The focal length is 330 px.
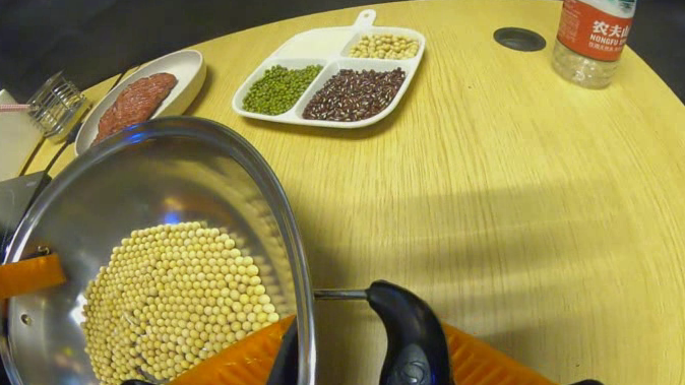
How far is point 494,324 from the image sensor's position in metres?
0.133

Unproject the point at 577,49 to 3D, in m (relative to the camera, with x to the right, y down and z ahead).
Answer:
(0.181, -0.127, 0.181)

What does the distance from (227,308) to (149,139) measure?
4.88 inches

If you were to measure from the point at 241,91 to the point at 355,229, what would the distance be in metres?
0.194

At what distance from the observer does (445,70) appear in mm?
258

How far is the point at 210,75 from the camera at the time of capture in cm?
36.9

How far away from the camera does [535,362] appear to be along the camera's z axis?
0.377 ft

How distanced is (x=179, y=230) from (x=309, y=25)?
0.348 meters

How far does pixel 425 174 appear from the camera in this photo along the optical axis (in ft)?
0.649

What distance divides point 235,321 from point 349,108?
7.17 inches

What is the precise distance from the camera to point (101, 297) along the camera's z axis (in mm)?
191

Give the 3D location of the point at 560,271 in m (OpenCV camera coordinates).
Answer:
(0.113, 0.048, 0.138)

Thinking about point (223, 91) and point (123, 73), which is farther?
point (123, 73)

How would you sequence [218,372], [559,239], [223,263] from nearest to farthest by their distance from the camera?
[218,372] → [559,239] → [223,263]

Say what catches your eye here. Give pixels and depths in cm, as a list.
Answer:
- pot (157, 191): 20.1 cm

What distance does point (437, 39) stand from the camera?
0.969 ft

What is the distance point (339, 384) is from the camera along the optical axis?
0.446 feet

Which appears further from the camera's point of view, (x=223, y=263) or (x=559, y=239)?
(x=223, y=263)
